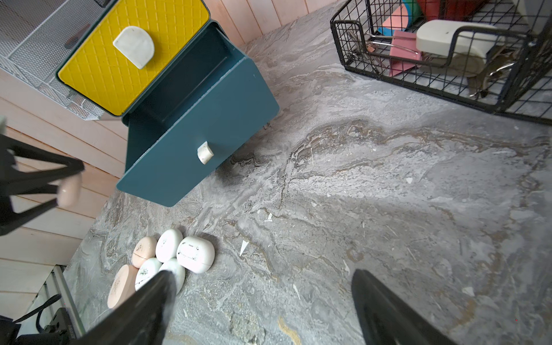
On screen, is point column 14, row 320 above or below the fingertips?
below
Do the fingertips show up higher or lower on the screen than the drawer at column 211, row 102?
lower
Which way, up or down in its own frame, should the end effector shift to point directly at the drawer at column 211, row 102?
up
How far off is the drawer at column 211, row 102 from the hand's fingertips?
about 15.2 centimeters
